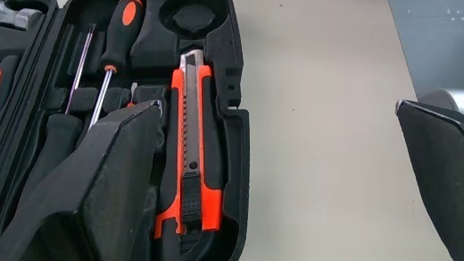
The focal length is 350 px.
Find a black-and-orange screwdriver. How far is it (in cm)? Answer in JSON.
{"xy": [128, 17], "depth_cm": 28.6}
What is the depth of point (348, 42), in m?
0.31
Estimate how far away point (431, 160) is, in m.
0.08
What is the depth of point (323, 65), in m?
0.29
